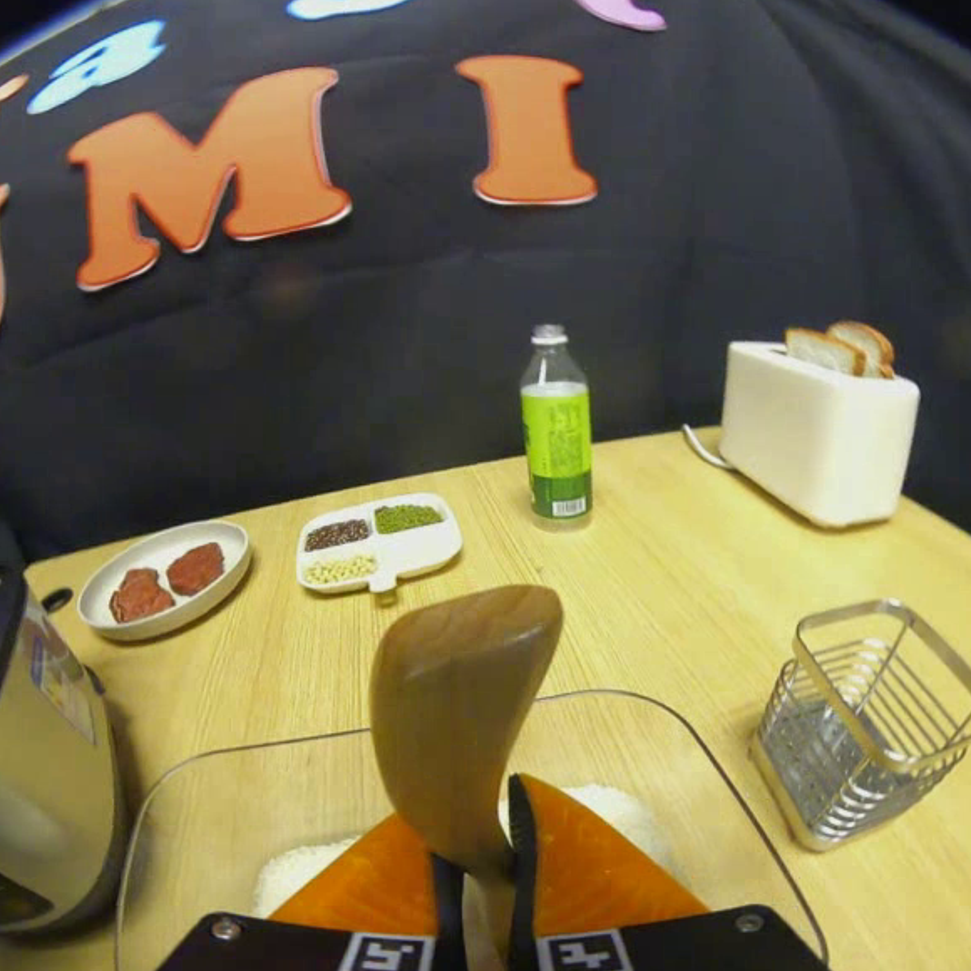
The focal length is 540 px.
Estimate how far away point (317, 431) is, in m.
0.660
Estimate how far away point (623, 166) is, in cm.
50.1
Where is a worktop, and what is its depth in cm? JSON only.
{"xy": [678, 578], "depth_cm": 40.9}
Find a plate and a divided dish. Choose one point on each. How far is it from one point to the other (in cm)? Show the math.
Plate: at (163, 578), depth ≈ 51.7 cm
Divided dish: at (379, 544), depth ≈ 50.3 cm
Offset in the image plane ≈ 25.4 cm
Depth offset = 51.7 − 50.3 = 1.4 cm
Total distance = √(offset in the image plane² + depth offset²) = √(25.4² + 1.4²) = 25.4 cm
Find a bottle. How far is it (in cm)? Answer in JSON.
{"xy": [556, 427], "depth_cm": 44.2}
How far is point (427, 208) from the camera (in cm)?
51.1
